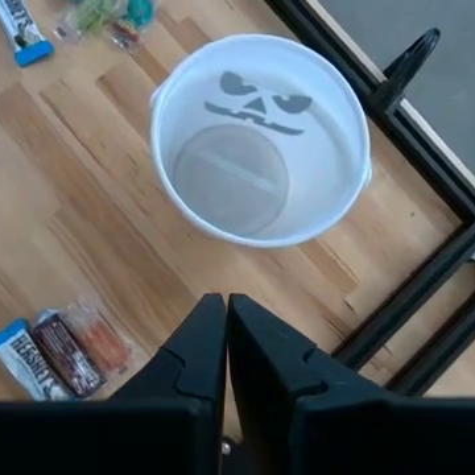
The depth of the white cup near (261, 143) is 40 centimetres.
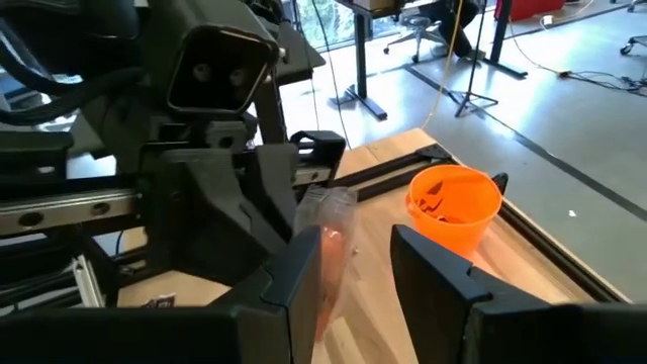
The depth of the candy near (329, 243) is 11 centimetres.
